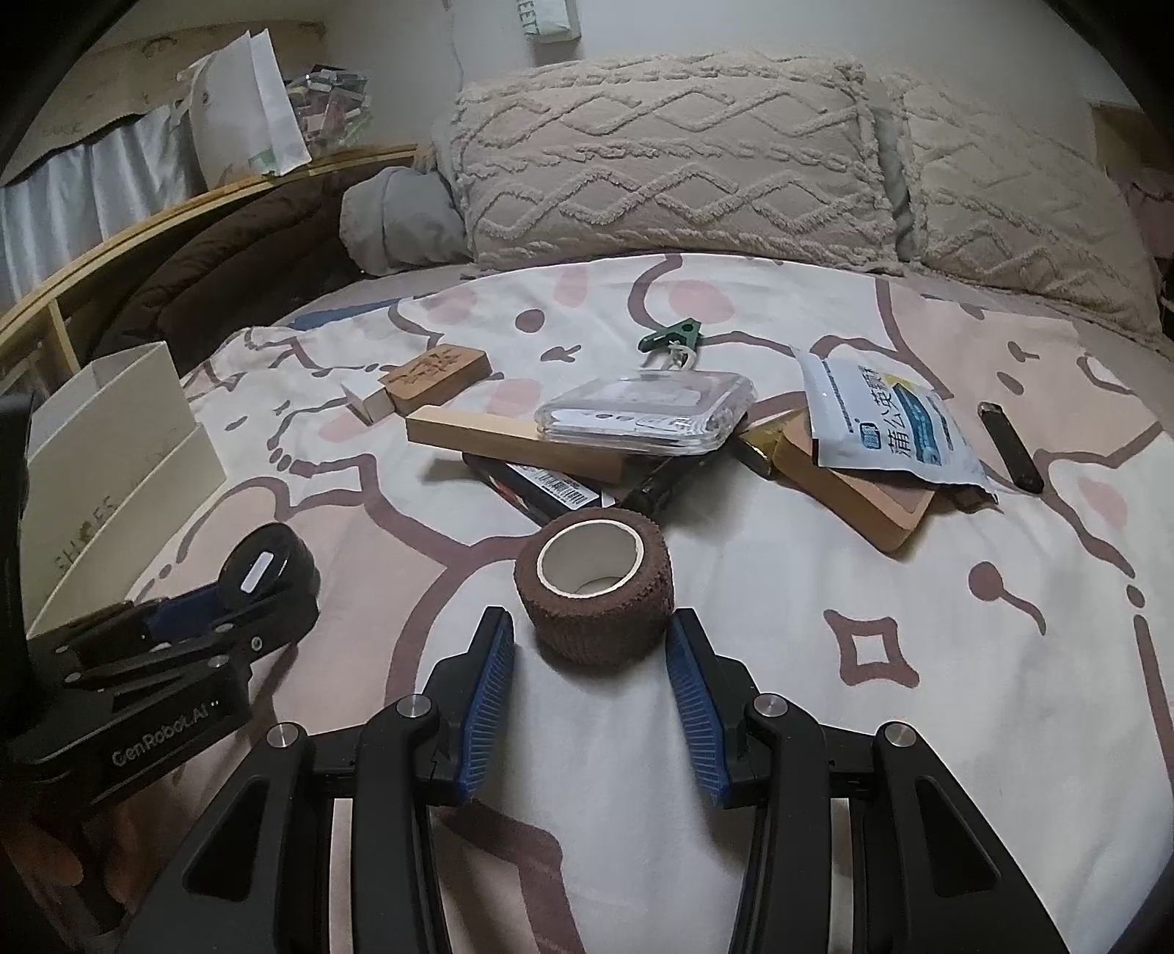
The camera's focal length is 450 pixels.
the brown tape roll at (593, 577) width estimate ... 3.7 cm
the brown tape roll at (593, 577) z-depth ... 12.4 cm
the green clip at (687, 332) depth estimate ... 25.4 cm
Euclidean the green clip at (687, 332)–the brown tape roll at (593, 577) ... 18.8 cm
